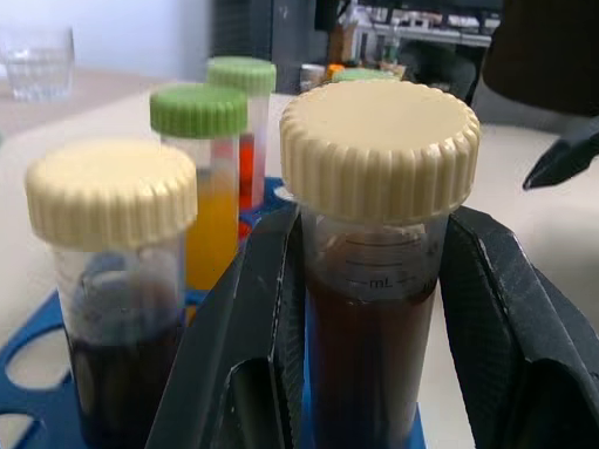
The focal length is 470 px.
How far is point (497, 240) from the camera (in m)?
0.076
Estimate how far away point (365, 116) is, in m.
0.075
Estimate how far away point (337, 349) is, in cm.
8.6
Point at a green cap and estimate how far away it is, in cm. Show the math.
Pixel: (192, 109)
Endpoints: (150, 110), (246, 110)
Size in the image = 246 - 150 = 96 px
Actual size ≈ 3.4 cm
Distance from the camera = focal length · actual size / size in the image = 470 · 3.4 / 96 = 16.6 cm
